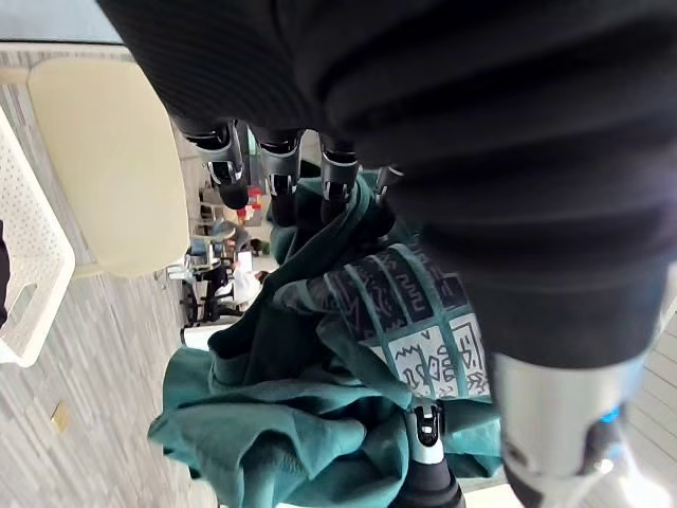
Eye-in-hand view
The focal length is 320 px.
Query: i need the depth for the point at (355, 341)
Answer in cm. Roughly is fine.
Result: 15 cm
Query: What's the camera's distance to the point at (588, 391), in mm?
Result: 72 mm
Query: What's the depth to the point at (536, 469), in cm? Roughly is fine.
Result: 9 cm
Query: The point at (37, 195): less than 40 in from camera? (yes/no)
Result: Yes
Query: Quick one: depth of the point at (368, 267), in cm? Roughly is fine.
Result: 15 cm
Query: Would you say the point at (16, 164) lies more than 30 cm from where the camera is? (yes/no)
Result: Yes
